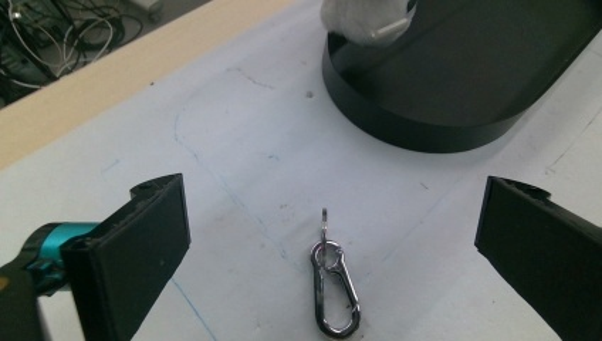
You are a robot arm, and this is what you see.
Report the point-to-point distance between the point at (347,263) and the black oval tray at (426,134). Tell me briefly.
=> 89 millimetres or so.
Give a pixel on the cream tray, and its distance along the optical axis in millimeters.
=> I can't spot any cream tray.
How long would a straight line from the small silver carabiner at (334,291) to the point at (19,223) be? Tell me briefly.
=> The distance is about 195 millimetres.
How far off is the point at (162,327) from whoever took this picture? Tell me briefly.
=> Approximately 158 millimetres.
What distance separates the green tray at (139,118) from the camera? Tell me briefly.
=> I can't spot any green tray.
